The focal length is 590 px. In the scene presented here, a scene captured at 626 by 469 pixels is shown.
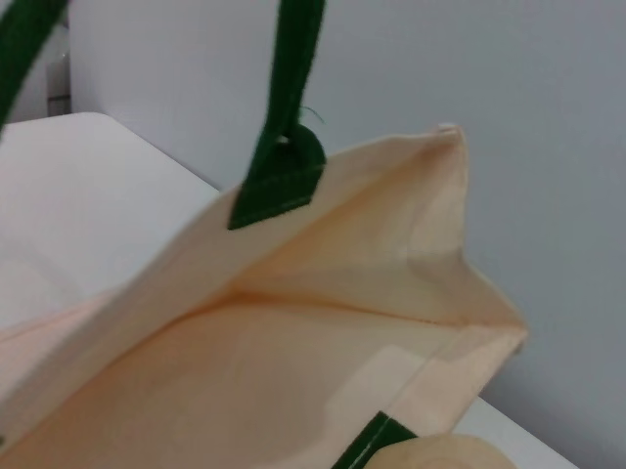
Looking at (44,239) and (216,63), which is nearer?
(44,239)

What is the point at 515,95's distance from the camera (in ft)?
1.311

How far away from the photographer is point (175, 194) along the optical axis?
0.630m

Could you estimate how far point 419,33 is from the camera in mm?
439

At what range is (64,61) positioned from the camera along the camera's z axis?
83.3cm

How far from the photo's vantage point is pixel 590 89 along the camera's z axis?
365 mm

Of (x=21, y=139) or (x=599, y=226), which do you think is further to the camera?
(x=21, y=139)

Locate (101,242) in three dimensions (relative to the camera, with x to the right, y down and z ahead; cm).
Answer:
(-19.6, 0.6, 53.4)

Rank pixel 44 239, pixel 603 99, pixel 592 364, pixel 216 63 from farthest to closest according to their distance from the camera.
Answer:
1. pixel 216 63
2. pixel 44 239
3. pixel 592 364
4. pixel 603 99

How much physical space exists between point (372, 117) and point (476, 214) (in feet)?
0.394

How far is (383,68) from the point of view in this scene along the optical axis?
0.470 metres

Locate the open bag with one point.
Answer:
(294, 333)

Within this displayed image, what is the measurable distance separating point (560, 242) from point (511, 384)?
0.127 m

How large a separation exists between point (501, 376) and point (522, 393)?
20 mm

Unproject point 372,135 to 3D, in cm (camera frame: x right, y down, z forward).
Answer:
(4.4, -8.4, 49.6)

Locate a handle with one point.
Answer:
(294,88)

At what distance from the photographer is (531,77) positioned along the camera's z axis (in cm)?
38.9

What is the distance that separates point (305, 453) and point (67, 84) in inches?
27.25

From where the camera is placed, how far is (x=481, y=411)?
0.440 m
